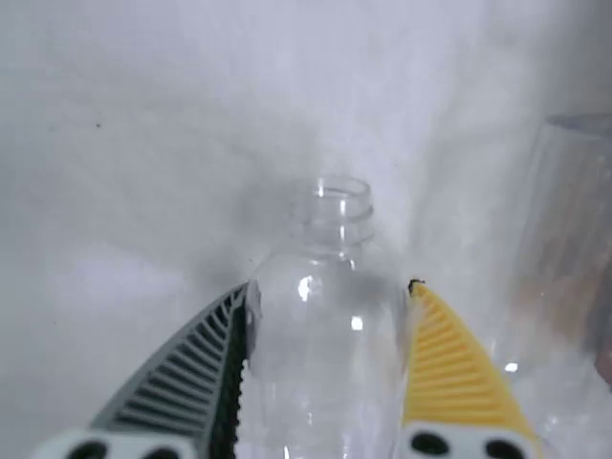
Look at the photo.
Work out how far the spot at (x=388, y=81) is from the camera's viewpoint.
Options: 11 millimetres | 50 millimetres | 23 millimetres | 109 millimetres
109 millimetres
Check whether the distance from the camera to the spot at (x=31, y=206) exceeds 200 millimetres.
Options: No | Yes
No
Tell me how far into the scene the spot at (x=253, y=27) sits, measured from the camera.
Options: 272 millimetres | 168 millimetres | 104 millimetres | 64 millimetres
104 millimetres
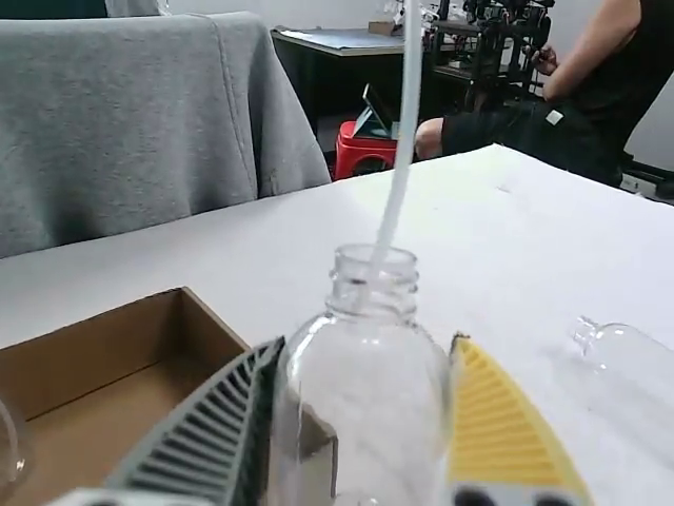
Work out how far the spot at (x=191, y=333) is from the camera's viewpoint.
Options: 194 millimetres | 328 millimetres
328 millimetres
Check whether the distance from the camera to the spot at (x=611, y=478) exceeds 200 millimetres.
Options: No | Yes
Yes
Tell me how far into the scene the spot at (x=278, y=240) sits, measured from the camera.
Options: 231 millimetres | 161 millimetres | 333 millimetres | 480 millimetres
480 millimetres
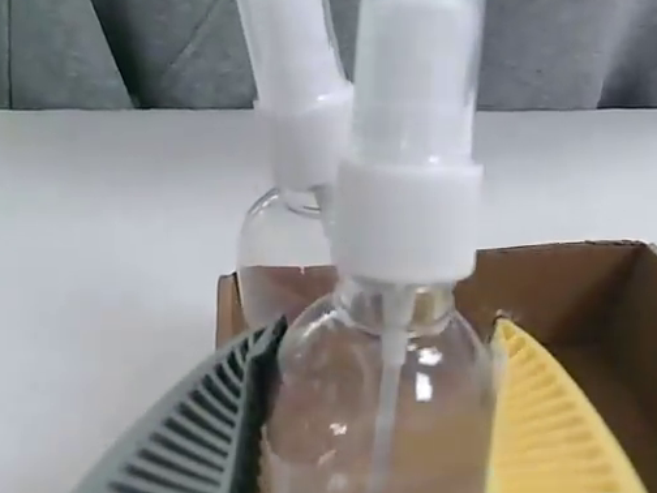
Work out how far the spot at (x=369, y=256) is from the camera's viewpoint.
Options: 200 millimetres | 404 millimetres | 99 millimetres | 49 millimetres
99 millimetres
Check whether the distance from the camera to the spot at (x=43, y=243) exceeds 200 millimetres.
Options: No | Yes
Yes
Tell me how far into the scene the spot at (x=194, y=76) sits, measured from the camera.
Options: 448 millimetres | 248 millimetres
448 millimetres
